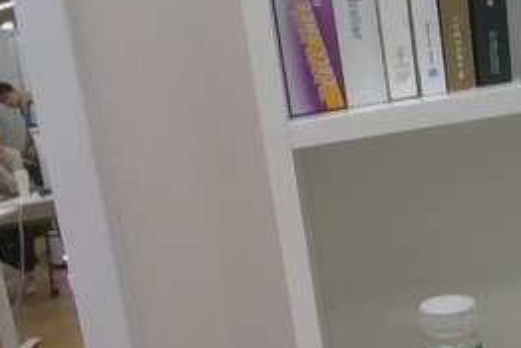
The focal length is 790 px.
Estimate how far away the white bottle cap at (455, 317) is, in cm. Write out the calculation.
Actual size ≈ 3.7 cm
Edge pixels: (420, 317), (476, 317)
Apparent size = 476 - 420 = 56 px
Depth = focal length · actual size / apparent size = 790 · 3.7 / 56 = 52.2 cm
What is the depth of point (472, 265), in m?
0.77
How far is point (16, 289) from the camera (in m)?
5.03
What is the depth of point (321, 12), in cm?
57.0
